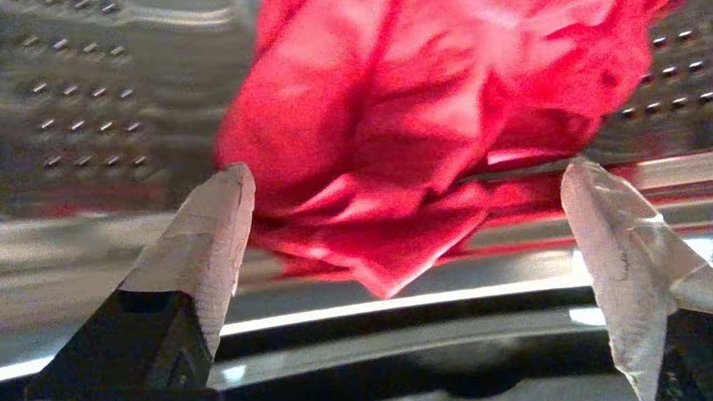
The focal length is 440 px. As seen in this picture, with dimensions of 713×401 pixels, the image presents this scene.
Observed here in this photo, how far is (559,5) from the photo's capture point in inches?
6.75

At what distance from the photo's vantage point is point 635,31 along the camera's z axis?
174 mm

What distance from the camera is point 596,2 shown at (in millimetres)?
168

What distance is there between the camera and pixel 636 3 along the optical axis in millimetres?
174

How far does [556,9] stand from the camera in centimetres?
17.3

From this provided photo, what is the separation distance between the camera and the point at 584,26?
17.5 centimetres

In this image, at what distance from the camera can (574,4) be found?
0.558 feet

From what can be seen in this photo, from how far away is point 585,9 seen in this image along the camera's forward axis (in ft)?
0.559
